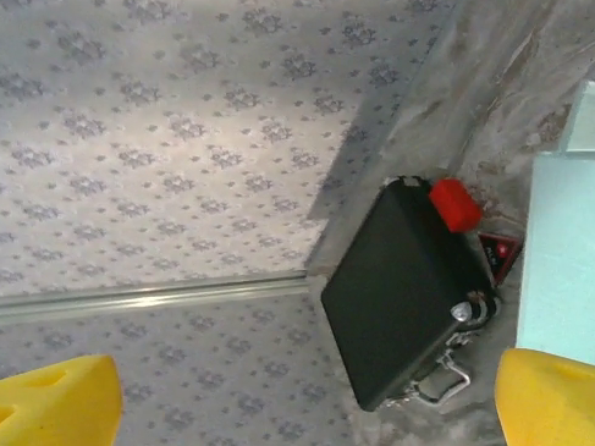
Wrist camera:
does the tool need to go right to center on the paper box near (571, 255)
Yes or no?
yes

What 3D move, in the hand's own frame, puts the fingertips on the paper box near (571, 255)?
right by 11.8 cm; down by 4.3 cm; forward by 10.9 cm

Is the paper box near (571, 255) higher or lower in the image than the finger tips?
higher

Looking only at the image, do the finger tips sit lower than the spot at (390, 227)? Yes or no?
yes

